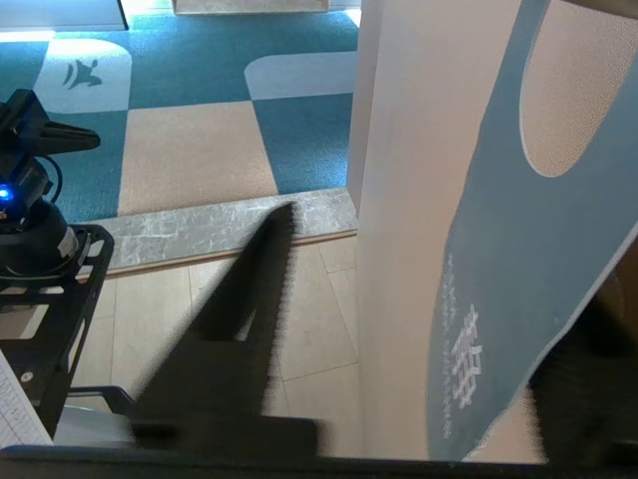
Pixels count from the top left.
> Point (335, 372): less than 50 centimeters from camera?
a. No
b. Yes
a. No
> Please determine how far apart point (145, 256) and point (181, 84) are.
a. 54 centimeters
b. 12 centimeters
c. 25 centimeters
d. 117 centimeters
d. 117 centimeters
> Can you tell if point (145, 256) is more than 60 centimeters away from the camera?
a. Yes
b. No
a. Yes
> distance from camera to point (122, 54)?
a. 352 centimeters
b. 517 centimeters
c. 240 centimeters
c. 240 centimeters
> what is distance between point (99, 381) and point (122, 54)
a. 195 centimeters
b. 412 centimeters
a. 195 centimeters
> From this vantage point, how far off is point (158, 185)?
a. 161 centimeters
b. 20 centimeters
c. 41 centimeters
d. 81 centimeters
a. 161 centimeters
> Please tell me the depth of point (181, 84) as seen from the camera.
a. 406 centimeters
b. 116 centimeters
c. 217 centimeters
c. 217 centimeters
